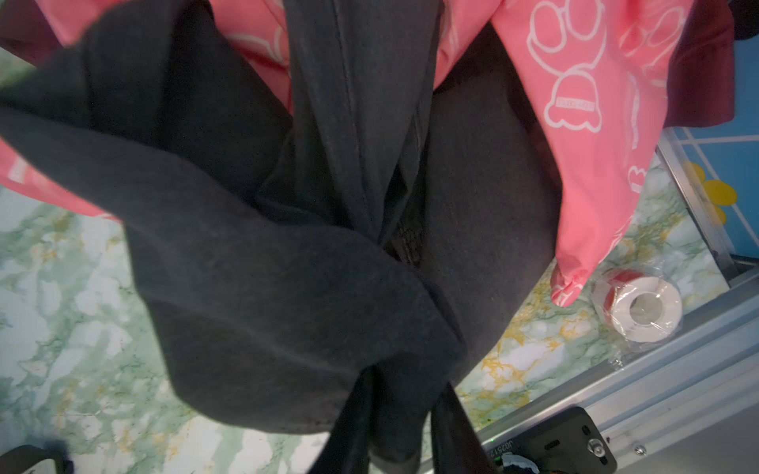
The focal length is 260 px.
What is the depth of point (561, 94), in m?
0.144
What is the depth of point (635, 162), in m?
0.165
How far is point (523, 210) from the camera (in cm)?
16.9
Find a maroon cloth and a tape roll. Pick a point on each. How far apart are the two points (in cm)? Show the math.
Maroon cloth: at (702, 66), depth ≈ 21.5 cm
Tape roll: at (639, 300), depth ≈ 22.1 cm
Offset across the image ≈ 18.7 cm
Depth offset = 22.1 - 21.5 = 0.6 cm
Straight-line distance = √(offset across the image² + depth offset²) = √(18.7² + 0.6²) = 18.7 cm
